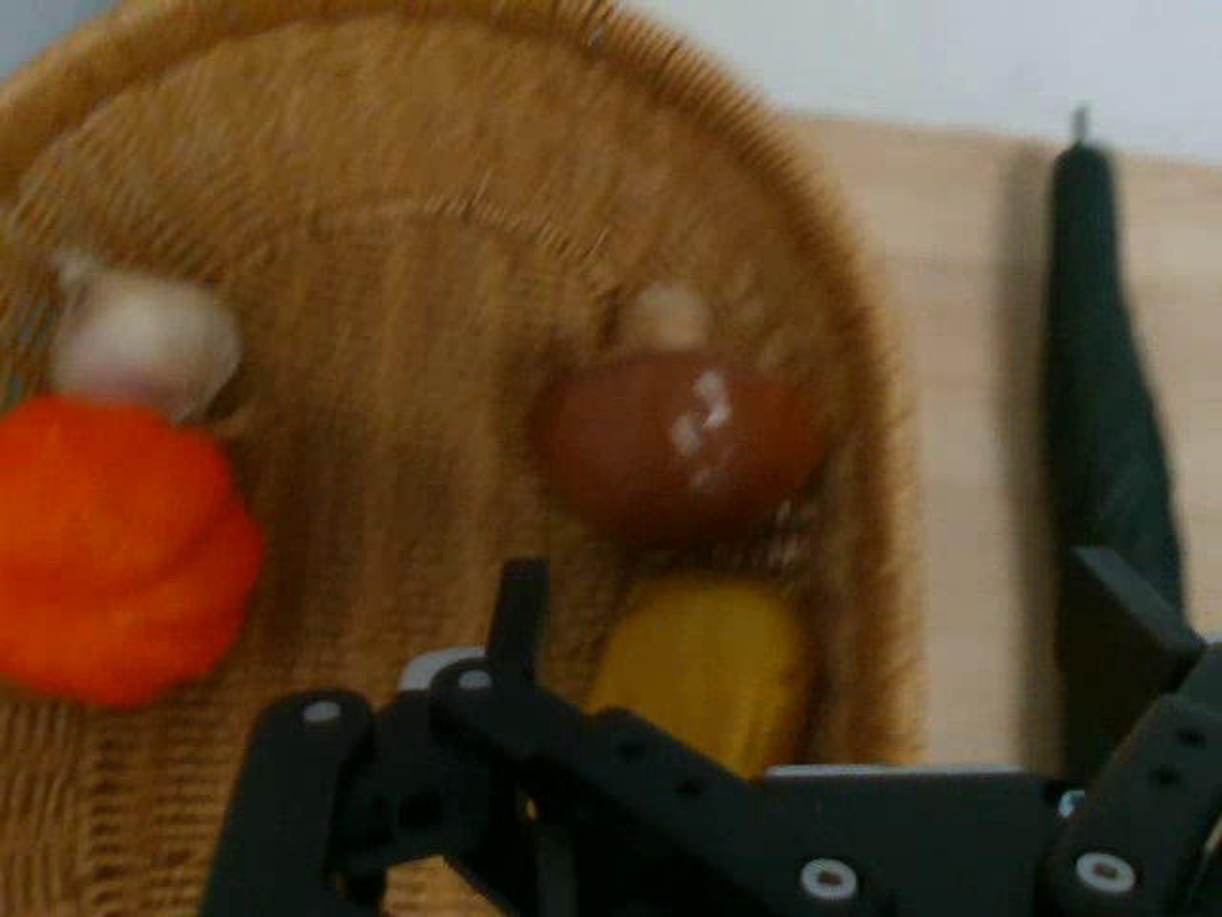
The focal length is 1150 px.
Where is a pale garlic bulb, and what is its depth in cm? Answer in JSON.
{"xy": [144, 339], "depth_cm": 31.0}
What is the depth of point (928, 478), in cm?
35.9
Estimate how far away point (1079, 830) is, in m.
0.101
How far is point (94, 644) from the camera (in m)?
0.283
